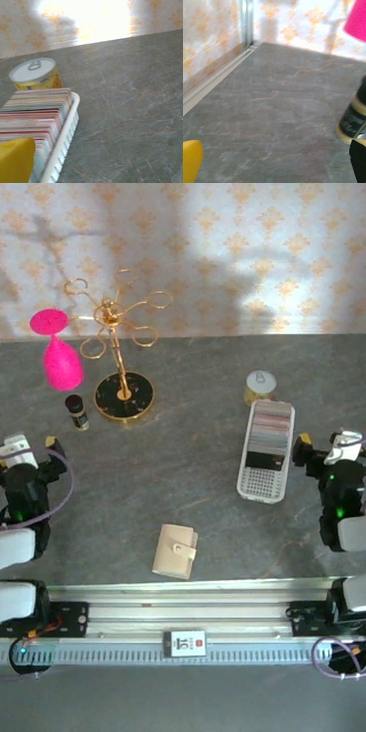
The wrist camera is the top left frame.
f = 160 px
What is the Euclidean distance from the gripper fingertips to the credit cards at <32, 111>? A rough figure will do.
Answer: 14 cm
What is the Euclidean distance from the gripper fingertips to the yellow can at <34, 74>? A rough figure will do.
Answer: 21 cm
